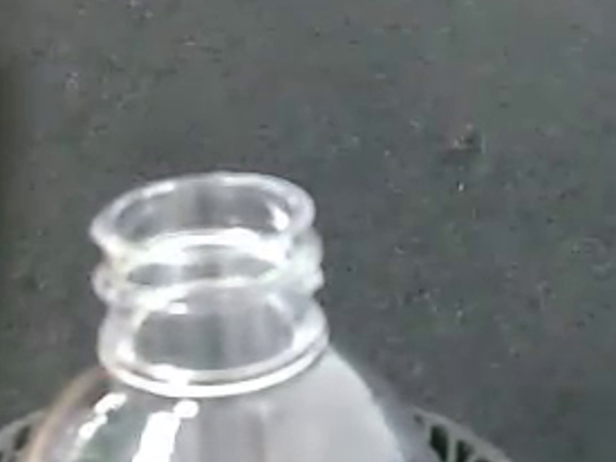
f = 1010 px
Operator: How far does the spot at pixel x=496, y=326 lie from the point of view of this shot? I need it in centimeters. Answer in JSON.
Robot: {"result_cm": 21.4}
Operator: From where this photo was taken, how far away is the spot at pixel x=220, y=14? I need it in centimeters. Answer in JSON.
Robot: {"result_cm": 27.0}
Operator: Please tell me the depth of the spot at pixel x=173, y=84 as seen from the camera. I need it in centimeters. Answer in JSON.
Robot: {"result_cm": 25.6}
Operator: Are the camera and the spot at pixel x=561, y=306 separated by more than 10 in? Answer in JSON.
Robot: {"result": false}
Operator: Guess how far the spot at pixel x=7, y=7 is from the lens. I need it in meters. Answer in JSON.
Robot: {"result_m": 0.274}
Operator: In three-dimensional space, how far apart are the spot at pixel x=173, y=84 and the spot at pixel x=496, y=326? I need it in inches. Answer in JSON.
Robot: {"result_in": 4.0}
